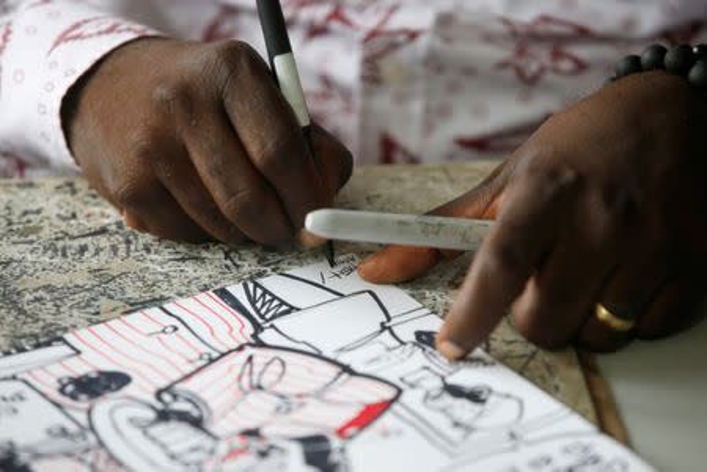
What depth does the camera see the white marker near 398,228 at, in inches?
Depth: 20.4 in.
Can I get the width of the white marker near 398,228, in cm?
I'd estimate 1.2 cm.
